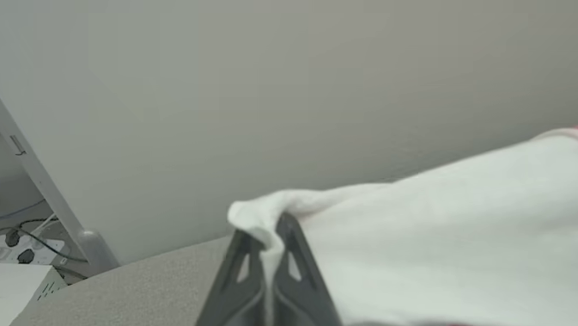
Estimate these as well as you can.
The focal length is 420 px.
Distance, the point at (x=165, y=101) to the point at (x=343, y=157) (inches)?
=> about 11.8 in
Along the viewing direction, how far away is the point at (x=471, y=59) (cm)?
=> about 64.6 cm
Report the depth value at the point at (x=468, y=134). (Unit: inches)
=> about 28.7 in
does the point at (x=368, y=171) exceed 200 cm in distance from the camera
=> no
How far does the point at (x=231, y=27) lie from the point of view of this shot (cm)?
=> about 54.6 cm
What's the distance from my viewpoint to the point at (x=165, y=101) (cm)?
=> about 58.4 cm
